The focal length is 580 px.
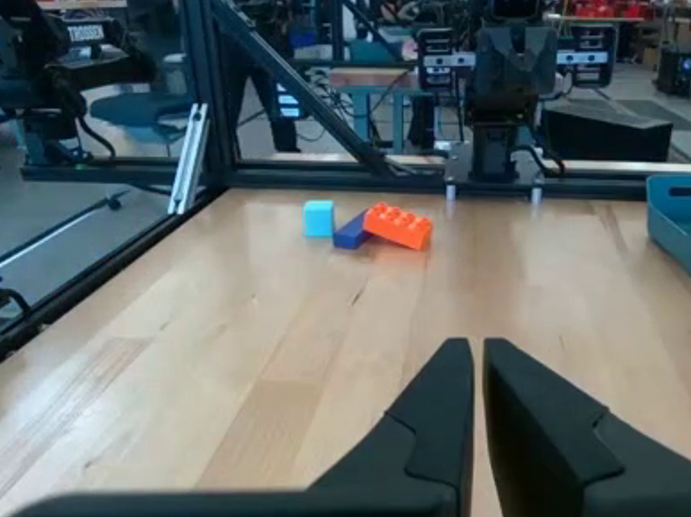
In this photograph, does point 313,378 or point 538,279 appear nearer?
point 313,378

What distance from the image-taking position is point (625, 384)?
0.36m

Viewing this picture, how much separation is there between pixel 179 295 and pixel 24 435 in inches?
7.00

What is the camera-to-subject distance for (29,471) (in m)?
0.32

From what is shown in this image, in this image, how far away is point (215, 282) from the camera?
1.735 feet

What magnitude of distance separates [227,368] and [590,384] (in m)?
0.24

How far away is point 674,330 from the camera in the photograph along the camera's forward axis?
41.0 centimetres

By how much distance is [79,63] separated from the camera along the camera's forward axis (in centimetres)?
80.8

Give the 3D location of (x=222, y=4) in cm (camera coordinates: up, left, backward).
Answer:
(29.9, 14.1, -70.5)

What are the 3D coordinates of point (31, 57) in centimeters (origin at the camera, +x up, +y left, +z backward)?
(25.0, 38.6, -77.7)

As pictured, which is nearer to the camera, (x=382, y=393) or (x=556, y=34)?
(x=382, y=393)

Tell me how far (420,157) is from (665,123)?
6.532 ft

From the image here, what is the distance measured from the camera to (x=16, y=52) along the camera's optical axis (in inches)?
30.14

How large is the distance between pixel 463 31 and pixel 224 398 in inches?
16.61

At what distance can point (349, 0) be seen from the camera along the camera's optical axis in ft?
6.83

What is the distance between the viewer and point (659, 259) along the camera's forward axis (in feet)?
1.72

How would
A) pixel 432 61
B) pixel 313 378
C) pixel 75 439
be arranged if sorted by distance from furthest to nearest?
pixel 432 61 > pixel 313 378 > pixel 75 439

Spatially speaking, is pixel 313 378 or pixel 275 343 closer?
pixel 313 378

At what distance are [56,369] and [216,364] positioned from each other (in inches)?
4.16

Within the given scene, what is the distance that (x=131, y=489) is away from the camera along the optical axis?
30.7 cm

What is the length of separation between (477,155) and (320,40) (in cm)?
160.9

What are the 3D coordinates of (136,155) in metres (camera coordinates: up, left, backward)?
(0.149, 0.297, -0.886)

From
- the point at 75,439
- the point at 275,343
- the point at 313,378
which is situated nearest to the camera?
the point at 75,439
